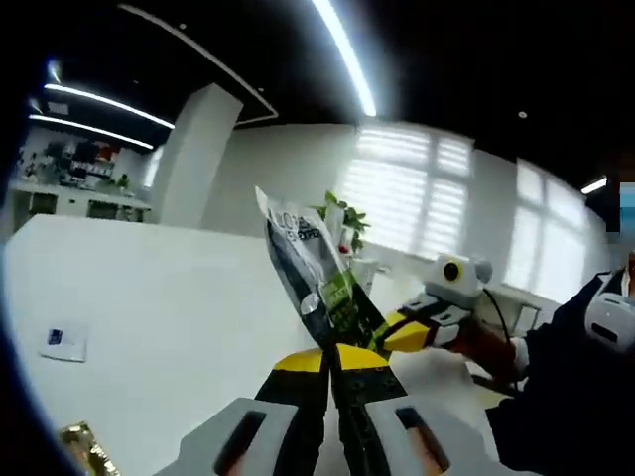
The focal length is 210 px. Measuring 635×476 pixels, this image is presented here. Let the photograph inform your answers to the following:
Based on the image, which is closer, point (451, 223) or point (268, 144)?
point (451, 223)

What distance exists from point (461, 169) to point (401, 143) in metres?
0.856

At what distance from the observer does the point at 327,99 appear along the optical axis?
230.7 centimetres

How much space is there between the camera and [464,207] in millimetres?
2093

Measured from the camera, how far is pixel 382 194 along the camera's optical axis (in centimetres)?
244.5

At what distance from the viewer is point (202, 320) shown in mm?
223

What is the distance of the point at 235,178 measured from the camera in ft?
10.521

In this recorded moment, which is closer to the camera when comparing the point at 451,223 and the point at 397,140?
the point at 451,223

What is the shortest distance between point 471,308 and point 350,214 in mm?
953

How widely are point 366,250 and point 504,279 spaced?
5.926 ft

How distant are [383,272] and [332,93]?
7.693 ft

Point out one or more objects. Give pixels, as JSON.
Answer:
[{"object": "black-and-green sachet", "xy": [316, 273]}]

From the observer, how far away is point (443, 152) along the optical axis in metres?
2.179

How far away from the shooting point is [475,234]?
6.607ft

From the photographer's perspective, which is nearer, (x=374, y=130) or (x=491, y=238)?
(x=491, y=238)

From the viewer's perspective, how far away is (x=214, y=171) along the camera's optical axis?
2.435 metres

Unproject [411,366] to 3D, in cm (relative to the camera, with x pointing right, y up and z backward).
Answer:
(11.6, -16.0, -24.4)

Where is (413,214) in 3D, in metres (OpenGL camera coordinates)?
(1.018, 0.430, -2.324)
